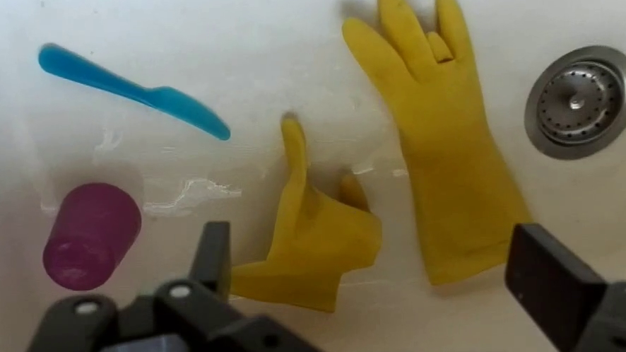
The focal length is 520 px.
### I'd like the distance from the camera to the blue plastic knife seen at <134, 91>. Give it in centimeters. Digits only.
45.0

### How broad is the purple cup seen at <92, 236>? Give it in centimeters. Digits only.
6.5

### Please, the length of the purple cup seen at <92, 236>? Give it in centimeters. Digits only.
10.2

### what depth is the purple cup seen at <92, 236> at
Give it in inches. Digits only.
16.6

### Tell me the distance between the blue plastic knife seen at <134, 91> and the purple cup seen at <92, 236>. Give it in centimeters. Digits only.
12.9

